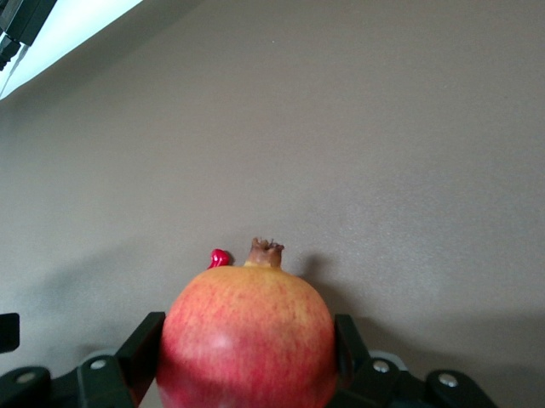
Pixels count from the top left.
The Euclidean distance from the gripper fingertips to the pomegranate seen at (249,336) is 0.05m.
